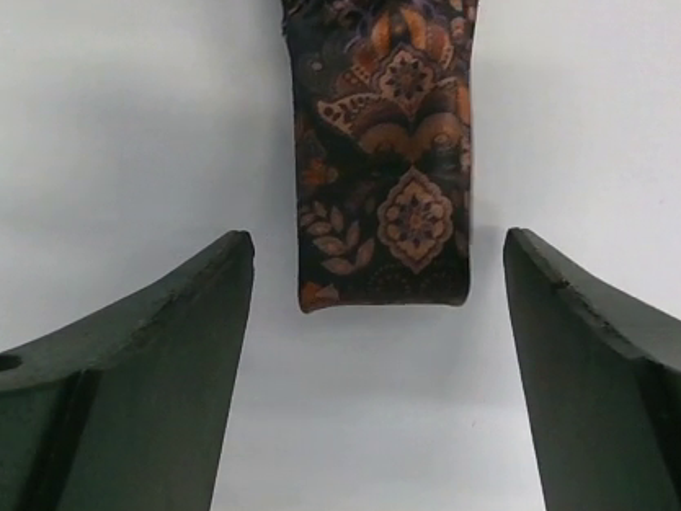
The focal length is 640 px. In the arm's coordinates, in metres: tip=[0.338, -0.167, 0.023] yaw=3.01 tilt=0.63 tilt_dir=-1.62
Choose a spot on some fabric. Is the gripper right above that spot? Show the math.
Fabric: at (381, 43)
Spot straight below the gripper: (376, 247)
Error right in the picture ≈ 0.002 m
Error up in the picture ≈ 0.048 m
Picture right, in the arm's axes = (cos(yaw), sin(yaw)) = (cos(3.01), sin(3.01)) = (-0.991, 0.131)
Picture up, in the arm's axes = (-sin(yaw), cos(yaw)) = (-0.131, -0.991)
Move = error right * picture right + error up * picture up = 0.002 * (-0.991, 0.131) + 0.048 * (-0.131, -0.991) = (-0.008, -0.047) m
Target = tip + move = (0.338, -0.167) + (-0.008, -0.047) = (0.330, -0.214) m
Length of the move = sqrt((-0.008)^2 + (-0.047)^2) = 0.048 m
Lined up (within 0.02 m)? 0.048 >= 0.02, so no
